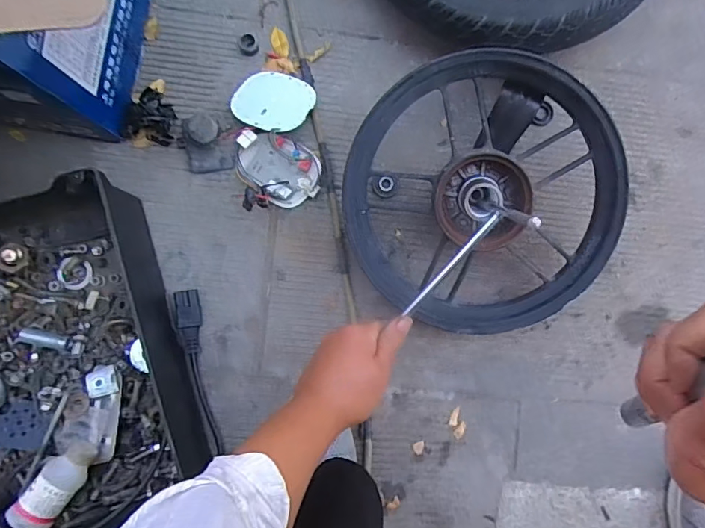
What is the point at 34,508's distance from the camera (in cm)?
45.3

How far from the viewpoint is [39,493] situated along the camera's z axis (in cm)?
45.8

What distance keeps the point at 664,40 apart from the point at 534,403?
46.6 centimetres

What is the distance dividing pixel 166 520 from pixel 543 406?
16.03 inches

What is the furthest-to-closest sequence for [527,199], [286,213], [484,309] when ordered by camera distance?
[286,213]
[484,309]
[527,199]

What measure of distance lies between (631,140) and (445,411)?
0.390 m

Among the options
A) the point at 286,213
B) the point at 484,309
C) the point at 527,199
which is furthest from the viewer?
the point at 286,213

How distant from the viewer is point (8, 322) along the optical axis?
0.544 m

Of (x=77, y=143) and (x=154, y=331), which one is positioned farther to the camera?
(x=77, y=143)

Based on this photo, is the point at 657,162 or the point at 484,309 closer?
the point at 484,309

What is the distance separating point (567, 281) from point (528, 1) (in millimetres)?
280

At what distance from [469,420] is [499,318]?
130mm

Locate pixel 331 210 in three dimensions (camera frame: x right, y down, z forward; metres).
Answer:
(-0.021, -0.058, 0.541)

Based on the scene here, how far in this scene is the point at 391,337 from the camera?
42.8 centimetres

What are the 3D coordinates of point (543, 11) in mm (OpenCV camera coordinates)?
(186, -246, 459)

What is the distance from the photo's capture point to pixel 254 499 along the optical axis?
294 millimetres

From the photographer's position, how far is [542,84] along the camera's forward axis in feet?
1.427

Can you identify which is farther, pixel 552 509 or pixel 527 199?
pixel 552 509

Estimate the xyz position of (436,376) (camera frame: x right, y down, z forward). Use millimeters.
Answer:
(95, 127, 537)

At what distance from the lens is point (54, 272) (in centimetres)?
54.3

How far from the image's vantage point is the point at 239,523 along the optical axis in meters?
0.276

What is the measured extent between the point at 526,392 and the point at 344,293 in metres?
0.234

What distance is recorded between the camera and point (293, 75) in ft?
1.815
